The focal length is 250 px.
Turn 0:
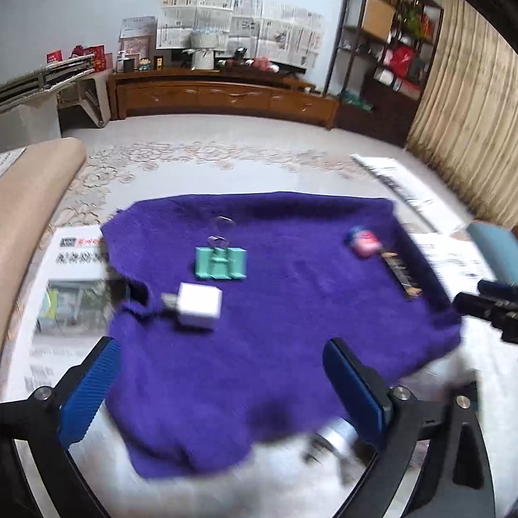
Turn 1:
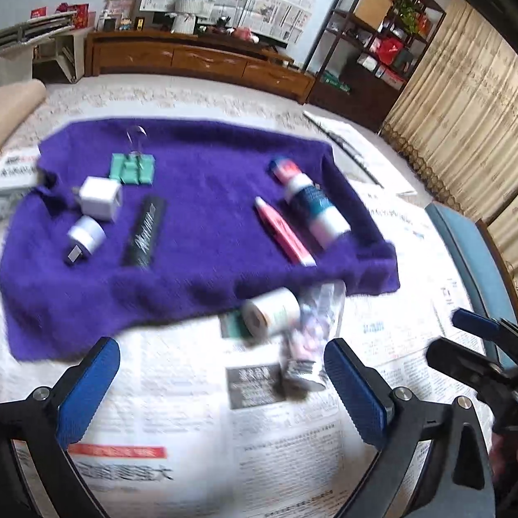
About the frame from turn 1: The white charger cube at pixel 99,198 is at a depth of 0.171 meters.
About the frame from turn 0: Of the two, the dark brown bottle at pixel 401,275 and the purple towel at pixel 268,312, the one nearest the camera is the purple towel.
